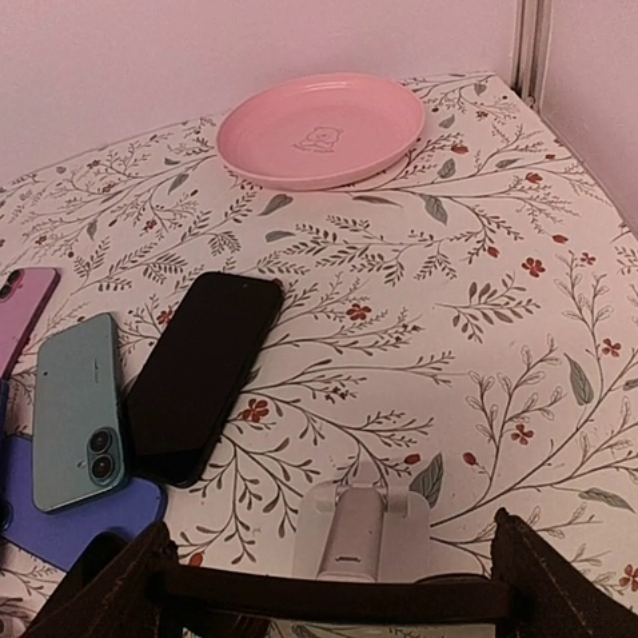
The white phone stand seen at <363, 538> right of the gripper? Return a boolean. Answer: true
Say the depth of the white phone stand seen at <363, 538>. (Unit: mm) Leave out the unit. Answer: 163
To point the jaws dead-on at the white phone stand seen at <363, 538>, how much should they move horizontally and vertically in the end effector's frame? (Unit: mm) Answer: right 11, down 61
